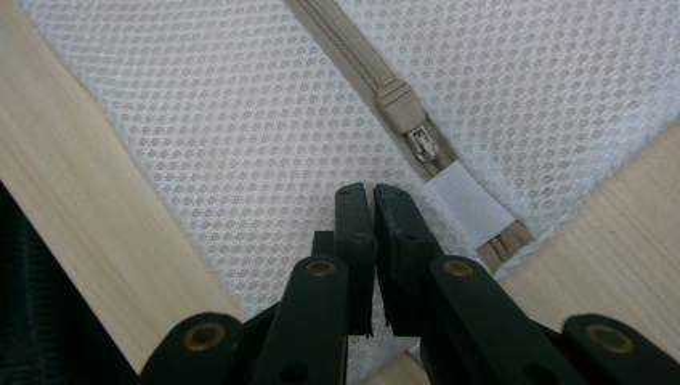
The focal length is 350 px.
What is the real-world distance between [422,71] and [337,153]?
1.53 inches

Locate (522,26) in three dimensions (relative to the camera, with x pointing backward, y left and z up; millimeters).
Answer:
(-112, -59, 54)

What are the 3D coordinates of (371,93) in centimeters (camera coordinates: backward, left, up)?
(-11.6, -1.1, 3.3)

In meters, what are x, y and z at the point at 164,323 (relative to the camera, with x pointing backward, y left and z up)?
(-0.119, 0.060, -0.045)

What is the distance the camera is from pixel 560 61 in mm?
110

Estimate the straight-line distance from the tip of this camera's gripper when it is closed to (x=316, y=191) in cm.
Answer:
1.8

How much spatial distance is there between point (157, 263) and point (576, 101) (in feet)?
0.486

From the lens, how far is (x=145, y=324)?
12.0cm

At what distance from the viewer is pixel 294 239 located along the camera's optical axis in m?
0.117

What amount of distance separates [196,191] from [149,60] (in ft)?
0.166

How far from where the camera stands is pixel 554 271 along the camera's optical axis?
4.30 inches

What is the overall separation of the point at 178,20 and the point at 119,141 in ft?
0.159

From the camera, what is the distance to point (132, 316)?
0.120m

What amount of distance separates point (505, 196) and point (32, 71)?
0.570 feet

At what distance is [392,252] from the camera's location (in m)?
0.067

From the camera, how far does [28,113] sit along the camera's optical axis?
12.7 cm

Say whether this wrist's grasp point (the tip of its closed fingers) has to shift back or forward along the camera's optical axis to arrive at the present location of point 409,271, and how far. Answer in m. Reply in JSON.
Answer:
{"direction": "back", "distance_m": 0.048}

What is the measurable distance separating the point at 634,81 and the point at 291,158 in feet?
0.366

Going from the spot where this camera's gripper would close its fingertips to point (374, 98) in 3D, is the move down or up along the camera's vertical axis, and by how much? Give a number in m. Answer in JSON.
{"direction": "up", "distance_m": 0.038}

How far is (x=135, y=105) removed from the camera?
0.406 ft

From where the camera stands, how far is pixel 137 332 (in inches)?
4.71

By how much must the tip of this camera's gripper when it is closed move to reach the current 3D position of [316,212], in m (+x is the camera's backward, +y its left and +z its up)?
(-0.004, 0.016, 0.000)
